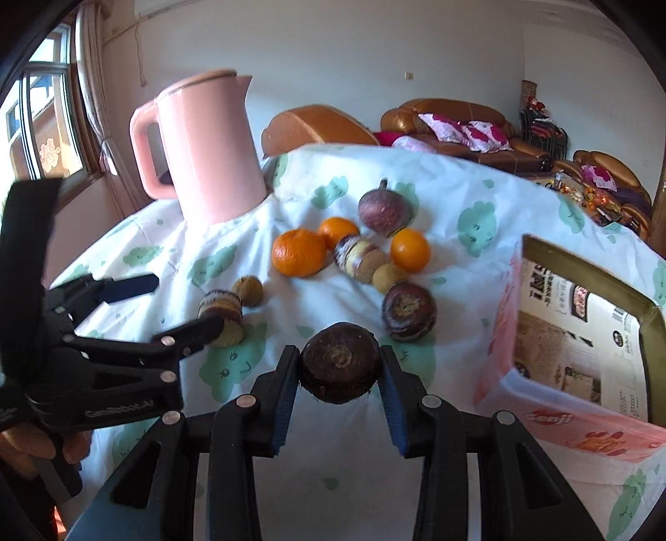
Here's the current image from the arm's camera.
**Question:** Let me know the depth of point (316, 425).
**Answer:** 13.0 cm

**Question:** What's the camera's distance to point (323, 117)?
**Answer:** 106.0 cm

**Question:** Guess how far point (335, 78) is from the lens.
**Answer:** 177.0 cm

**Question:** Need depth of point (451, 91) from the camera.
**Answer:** 215.3 cm

